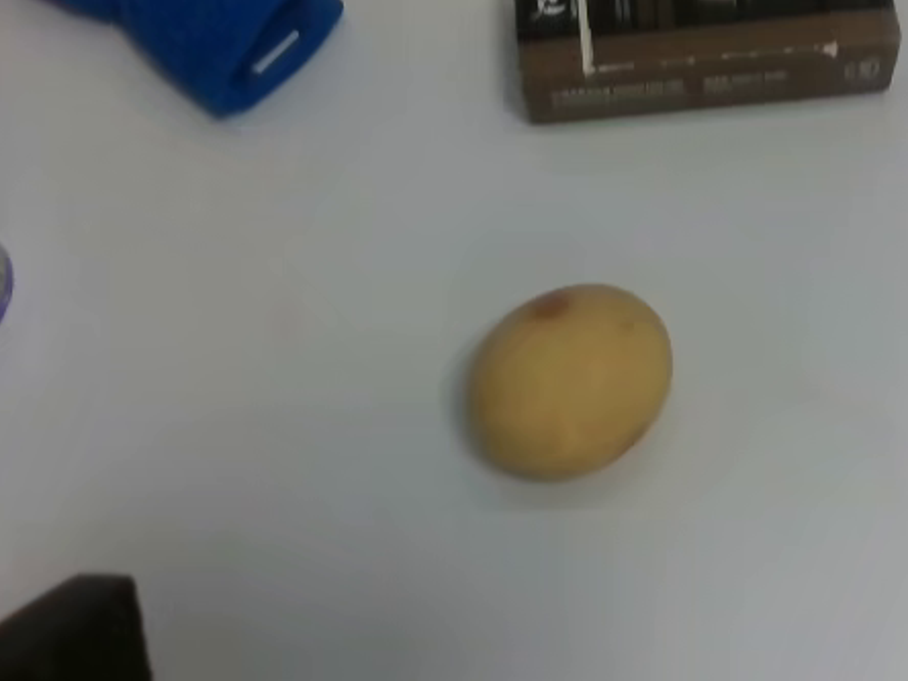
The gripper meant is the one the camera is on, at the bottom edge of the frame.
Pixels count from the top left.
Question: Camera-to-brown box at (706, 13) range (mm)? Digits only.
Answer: 474

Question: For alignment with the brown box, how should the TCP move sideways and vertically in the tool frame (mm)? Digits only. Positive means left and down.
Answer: (-26, -17)

